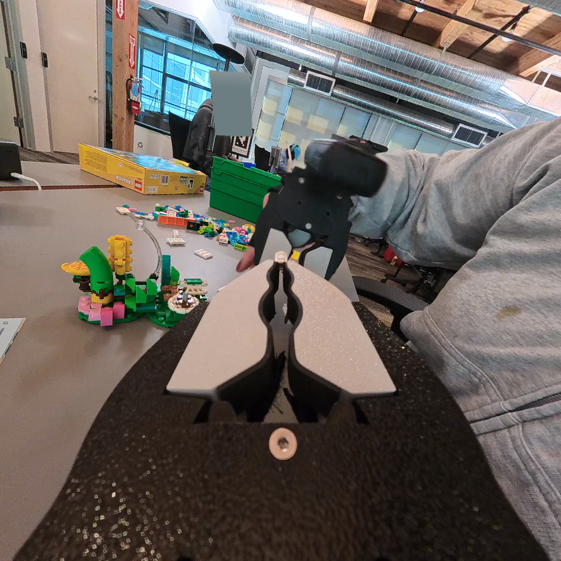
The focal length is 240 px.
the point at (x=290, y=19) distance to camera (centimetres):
359.0
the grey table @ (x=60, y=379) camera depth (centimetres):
15.0
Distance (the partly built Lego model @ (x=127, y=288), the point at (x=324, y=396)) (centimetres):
21.6
